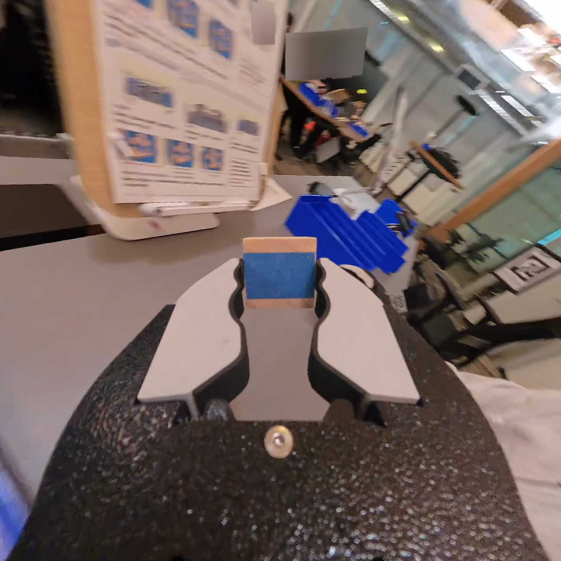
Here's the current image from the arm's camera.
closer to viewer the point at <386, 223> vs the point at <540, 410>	The point at <540, 410>.
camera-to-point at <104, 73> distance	239 millimetres.
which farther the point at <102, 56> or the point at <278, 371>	The point at <278, 371>.
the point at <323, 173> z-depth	4106 millimetres.
